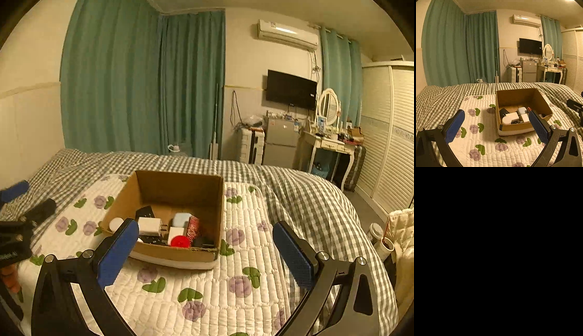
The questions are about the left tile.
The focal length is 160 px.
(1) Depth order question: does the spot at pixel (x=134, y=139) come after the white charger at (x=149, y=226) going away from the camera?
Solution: Yes
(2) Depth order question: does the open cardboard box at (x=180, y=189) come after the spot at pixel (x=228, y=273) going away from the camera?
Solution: Yes
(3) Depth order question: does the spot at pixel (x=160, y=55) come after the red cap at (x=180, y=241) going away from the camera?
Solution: Yes
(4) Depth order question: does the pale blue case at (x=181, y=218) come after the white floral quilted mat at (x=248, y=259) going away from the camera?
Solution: Yes
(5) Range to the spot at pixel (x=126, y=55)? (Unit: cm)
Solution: About 120.1 centimeters
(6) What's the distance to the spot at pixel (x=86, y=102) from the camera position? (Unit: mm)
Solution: About 927 millimeters
